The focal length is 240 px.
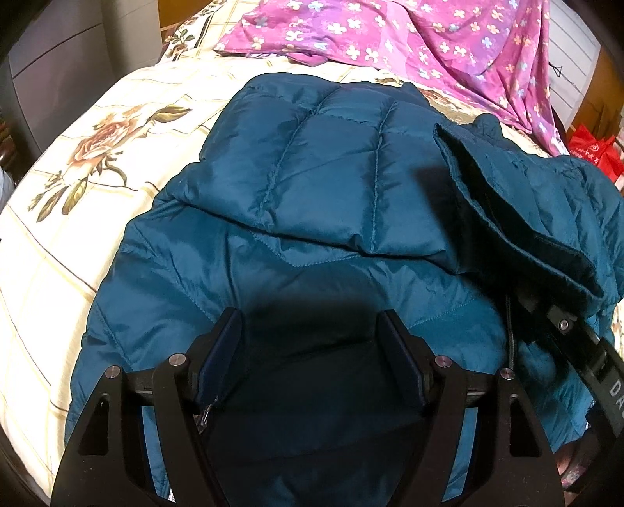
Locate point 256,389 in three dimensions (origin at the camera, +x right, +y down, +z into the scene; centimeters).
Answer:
(-2.3, 5.9, 9.3)

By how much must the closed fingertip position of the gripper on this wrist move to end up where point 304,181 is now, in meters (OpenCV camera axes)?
(-0.003, -0.077, 0.001)

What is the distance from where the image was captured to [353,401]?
90mm

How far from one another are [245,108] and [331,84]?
0.351 ft

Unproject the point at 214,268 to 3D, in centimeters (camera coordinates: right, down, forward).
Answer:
(-5.0, 0.7, 12.1)

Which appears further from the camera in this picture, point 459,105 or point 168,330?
point 459,105

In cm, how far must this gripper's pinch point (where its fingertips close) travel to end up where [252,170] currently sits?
9.1

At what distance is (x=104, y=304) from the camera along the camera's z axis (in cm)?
10.0

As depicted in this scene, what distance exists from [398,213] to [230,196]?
0.09m

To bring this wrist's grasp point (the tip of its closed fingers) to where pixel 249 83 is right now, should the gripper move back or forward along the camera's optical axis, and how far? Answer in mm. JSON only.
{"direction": "forward", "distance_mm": 50}

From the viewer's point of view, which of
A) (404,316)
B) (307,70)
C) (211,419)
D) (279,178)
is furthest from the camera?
(307,70)

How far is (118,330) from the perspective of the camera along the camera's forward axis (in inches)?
3.74

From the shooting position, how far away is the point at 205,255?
0.12 metres

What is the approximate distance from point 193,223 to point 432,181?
151 millimetres

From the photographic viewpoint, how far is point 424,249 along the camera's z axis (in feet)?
0.39

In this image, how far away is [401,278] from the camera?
0.12m

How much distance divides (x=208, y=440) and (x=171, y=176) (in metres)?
0.20

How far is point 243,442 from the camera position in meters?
0.08

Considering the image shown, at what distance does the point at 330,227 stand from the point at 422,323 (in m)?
0.07

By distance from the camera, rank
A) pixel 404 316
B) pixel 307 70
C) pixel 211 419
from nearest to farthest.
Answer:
pixel 211 419
pixel 404 316
pixel 307 70

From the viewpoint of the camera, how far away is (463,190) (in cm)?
10.0

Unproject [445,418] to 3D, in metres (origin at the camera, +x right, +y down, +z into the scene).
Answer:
(0.037, 0.044, 0.046)

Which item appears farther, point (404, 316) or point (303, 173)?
point (303, 173)

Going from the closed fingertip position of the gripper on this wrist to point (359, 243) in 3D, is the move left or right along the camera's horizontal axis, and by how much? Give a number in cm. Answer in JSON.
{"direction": "right", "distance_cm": 2.7}

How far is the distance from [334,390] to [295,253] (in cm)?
7.3

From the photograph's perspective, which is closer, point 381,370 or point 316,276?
point 381,370

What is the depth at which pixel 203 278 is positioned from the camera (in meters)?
0.12
